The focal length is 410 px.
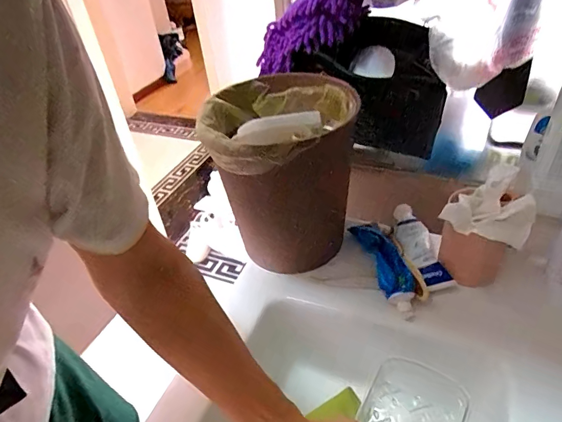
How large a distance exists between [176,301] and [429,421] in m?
0.315

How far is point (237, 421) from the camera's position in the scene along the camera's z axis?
0.411m

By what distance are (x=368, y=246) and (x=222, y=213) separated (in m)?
1.450

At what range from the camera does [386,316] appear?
21.62 inches

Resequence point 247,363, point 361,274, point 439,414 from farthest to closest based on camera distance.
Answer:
point 361,274, point 439,414, point 247,363

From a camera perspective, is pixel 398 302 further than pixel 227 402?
Yes

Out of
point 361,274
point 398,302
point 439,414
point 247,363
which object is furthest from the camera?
point 361,274

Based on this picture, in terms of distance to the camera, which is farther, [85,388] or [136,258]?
[85,388]

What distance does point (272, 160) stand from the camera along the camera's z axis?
0.465 m

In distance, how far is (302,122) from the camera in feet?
1.478

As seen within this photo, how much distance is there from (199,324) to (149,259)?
81 mm

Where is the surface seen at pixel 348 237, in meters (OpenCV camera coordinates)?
(0.109, 0.043, 0.661)

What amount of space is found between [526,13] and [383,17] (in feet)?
0.682

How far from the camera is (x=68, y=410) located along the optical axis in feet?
1.837

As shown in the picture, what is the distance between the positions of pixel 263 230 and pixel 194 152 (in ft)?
5.960

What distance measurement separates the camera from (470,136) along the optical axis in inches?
27.81

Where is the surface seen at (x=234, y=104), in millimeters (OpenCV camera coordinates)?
(-68, -153, 590)

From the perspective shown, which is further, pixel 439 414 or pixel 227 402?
pixel 439 414

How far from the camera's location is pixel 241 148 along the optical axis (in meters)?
0.462

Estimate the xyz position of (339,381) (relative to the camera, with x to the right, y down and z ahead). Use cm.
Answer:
(8.6, 25.3, 61.0)

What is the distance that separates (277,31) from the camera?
611 mm

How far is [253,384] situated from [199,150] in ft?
6.633

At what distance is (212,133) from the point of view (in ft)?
1.564
